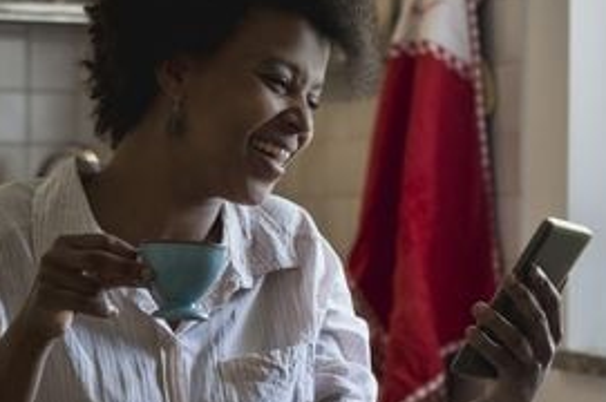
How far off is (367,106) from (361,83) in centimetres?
133

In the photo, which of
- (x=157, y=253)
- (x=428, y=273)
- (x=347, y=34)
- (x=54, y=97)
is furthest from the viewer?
(x=54, y=97)

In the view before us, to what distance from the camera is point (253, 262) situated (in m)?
1.95

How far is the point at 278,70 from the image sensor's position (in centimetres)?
185

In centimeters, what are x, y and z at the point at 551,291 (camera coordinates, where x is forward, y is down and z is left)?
(166, 8, -21)

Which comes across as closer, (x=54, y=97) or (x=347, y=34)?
(x=347, y=34)

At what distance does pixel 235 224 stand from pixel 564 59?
3.82 ft

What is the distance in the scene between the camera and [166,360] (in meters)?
1.85

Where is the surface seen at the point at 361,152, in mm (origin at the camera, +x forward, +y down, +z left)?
(3646, -92, -111)

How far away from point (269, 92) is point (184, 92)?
11cm

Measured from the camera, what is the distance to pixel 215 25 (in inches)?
73.6

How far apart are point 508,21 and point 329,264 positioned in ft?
3.95

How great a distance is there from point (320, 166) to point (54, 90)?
0.66 metres

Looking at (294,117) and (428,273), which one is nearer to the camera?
(294,117)

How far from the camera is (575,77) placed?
2985 millimetres

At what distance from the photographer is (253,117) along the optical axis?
1.82 m

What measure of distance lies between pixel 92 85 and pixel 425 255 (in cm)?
115

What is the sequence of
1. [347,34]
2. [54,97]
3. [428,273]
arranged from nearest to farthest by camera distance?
1. [347,34]
2. [428,273]
3. [54,97]

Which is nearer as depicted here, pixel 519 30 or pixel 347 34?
pixel 347 34

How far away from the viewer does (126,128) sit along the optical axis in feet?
6.55

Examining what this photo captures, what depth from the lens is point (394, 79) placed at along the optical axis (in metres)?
3.22

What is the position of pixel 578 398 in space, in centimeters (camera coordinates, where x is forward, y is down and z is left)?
(295, 31, -42)

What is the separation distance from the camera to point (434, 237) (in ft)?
10.2
